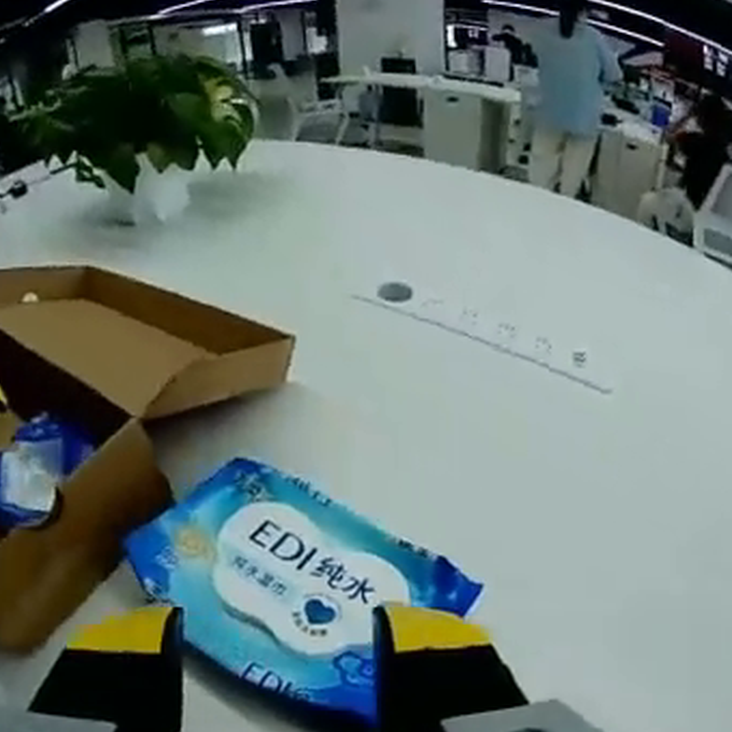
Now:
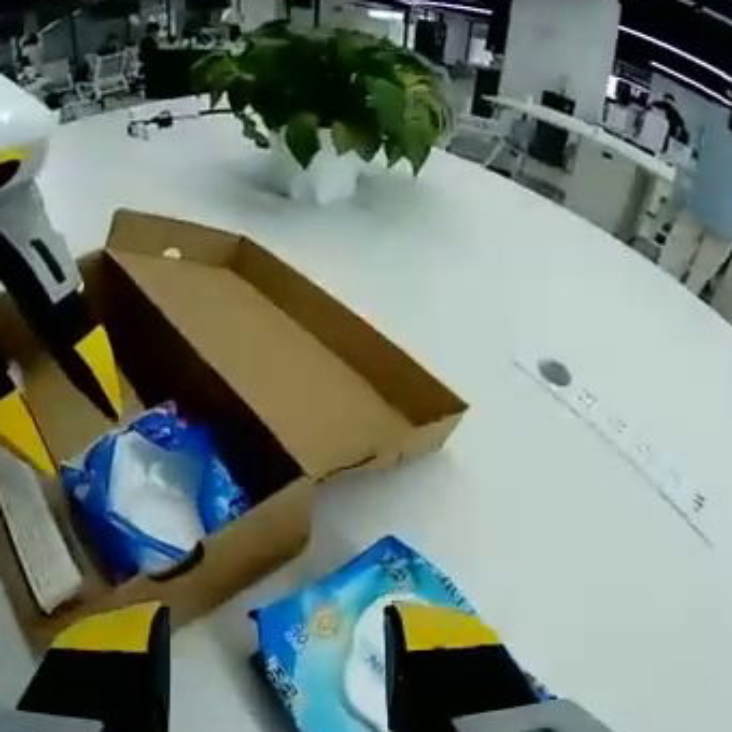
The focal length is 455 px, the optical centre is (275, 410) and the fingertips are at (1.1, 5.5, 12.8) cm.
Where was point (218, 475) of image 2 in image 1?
[84, 452]
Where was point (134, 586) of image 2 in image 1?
[15, 538]
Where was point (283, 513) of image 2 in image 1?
[123, 453]
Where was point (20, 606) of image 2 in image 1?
out of view
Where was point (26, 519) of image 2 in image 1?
out of view
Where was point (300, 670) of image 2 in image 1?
[175, 586]
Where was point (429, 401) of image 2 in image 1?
[241, 337]
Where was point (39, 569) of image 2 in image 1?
out of view
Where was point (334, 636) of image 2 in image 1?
[202, 553]
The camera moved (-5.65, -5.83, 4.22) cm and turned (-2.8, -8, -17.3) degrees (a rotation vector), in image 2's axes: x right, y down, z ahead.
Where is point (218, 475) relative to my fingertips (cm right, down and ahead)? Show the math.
In image 1: (84, 452)
Lens distortion: small
Without the rotation = (84, 452) rotated by (2.8, 8, 17.3) degrees = (154, 382)
Parallax in y = 382 - 475 = -93 px
Pixels from centre = 382 - 410 = -28 px
Depth = (focal length × move down - pixels from centre × move ahead) / parallax = (455 × (-5.83) - (-28) × 4.22) / (-93) = (-2652.65 - (-118.16)) / (-93) = -2534.49 / (-93) = 27.3 cm
Right of the camera = (x - centre x) × depth / focal length = (218 - 275) × 27.3 / 455 = -3.4 cm
Down from the camera = (y - centre y) × depth / focal length = (475 - 410) × 27.3 / 455 = 3.9 cm
From the fingertips = (right, down, depth) - fingertips = (-3.4, 3.9, 27.3) - (1.1, 5.5, 12.8) = (-4.5, -1.6, 14.5) cm
Would the fingertips close on that exact spot? no
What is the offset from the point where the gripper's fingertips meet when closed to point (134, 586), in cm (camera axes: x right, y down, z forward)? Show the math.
In image 1: (15, 538)
Lens distortion: large, but it has little effect on this depth
Without the rotation = (15, 538) rotated by (2.8, 8, 17.3) degrees = (74, 439)
Parallax in y = 439 - 586 = -147 px
Pixels from centre = 439 - 410 = 29 px
Depth = (focal length × move down - pixels from centre × move ahead) / parallax = (455 × (-5.83) - 29 × 4.22) / (-147) = (-2652.65 - 122.38) / (-147) = -2775.03 / (-147) = 18.9 cm
Right of the camera ≈ -6.4 cm
Down from the camera ≈ 8.0 cm
From the fingertips = (right, down, depth) - fingertips = (-6.4, 8.0, 18.9) - (1.1, 5.5, 12.8) = (-7.5, 2.5, 6.1) cm
Would the fingertips close on that exact spot? no
